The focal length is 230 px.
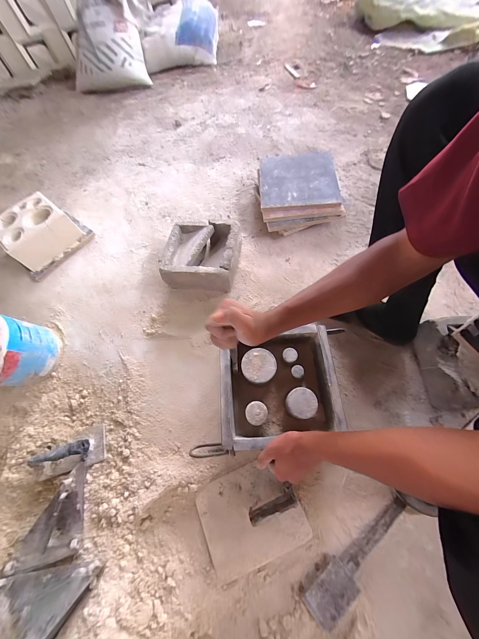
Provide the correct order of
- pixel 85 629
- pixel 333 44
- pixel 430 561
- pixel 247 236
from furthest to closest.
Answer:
pixel 333 44, pixel 247 236, pixel 430 561, pixel 85 629

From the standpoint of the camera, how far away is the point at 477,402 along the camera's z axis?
1.538 feet

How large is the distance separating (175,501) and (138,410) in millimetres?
217

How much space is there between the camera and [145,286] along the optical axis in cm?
74.2

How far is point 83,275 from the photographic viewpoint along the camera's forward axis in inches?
29.51

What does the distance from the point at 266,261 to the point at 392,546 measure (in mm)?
734

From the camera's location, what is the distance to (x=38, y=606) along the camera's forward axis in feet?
1.320

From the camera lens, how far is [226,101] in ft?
3.929

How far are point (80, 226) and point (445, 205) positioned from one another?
0.955 m

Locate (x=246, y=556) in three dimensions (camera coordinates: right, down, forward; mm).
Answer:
(15, 471, 462)

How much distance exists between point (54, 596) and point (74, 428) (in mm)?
298

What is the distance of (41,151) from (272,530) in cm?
162.6

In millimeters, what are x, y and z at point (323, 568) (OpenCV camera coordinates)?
(159, 470, 438)

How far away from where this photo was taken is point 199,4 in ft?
4.415

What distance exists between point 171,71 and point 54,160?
0.867 m

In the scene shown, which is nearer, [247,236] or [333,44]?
[247,236]

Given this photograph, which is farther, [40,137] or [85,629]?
[40,137]

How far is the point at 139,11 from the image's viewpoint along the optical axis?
43.67 inches

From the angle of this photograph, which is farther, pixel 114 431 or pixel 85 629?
pixel 114 431

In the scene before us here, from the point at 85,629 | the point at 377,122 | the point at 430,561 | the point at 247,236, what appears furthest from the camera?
the point at 377,122

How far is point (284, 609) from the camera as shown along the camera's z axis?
42.9 cm

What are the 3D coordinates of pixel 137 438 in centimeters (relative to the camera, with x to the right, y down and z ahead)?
(-24.8, 28.9, 56.6)

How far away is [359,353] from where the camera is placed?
61.6cm
